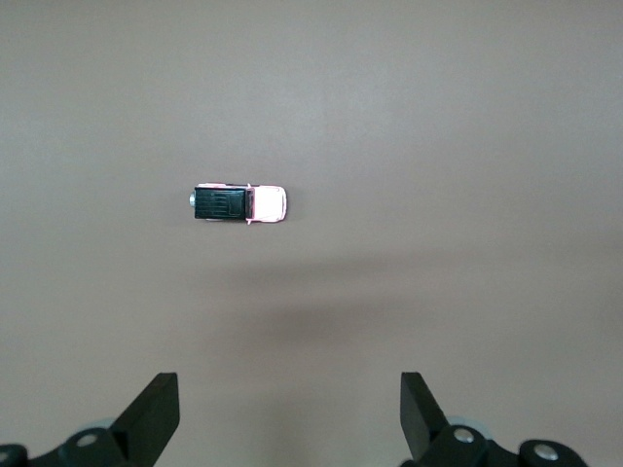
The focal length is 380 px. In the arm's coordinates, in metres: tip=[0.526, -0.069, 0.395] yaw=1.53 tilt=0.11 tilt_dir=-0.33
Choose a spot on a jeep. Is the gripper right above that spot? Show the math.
Jeep: pixel (239, 203)
Going straight down, the gripper lands at: (315, 228)
Offset right in the picture ≈ -0.100 m
Offset up in the picture ≈ 0.043 m
Picture right, in the arm's axes = (cos(yaw), sin(yaw)) = (cos(1.53), sin(1.53)) = (0.041, 0.999)
Picture up, in the arm's axes = (-sin(yaw), cos(yaw)) = (-0.999, 0.041)
Move = offset right · picture right + offset up · picture up = -0.100 · (0.041, 0.999) + 0.043 · (-0.999, 0.041) = (-0.047, -0.098) m
Goal = tip + move = (0.526, -0.069) + (-0.047, -0.098) = (0.479, -0.167) m
Distance to move = √((-0.047)² + (-0.098)²) = 0.109 m
Lined up (within 0.02 m)? 0.109 ≥ 0.02, so no
